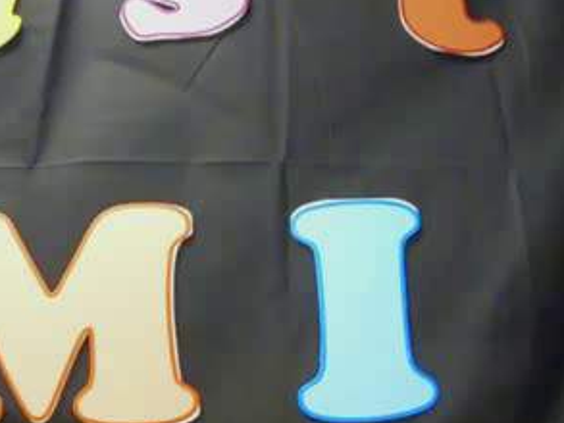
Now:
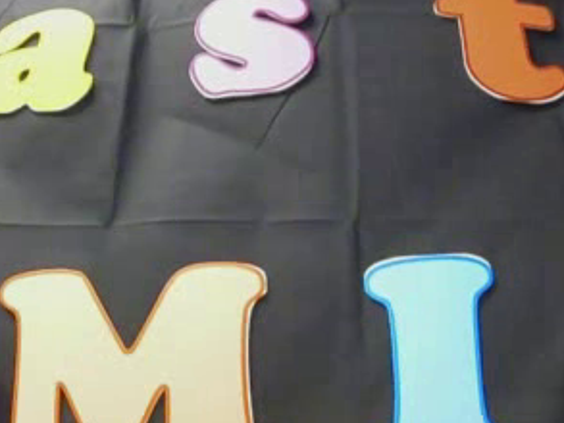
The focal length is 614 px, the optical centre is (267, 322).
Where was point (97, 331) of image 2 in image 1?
[20, 274]
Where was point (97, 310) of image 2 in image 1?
[20, 253]
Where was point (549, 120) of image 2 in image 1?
[482, 72]
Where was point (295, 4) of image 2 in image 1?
out of view
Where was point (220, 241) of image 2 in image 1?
[145, 182]
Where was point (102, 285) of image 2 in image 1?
[25, 227]
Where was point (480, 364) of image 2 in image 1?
[406, 309]
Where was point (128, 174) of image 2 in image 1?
[53, 115]
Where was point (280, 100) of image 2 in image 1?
[211, 44]
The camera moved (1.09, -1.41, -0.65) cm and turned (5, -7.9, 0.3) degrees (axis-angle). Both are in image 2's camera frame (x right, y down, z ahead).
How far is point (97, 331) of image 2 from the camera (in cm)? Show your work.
Same point in image 1: (20, 274)
Lens distortion: too large to triangulate
Estimated depth ≈ 74.6 cm
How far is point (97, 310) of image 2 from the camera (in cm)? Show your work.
Same point in image 1: (20, 253)
Lens distortion: too large to triangulate
Estimated depth ≈ 75.1 cm
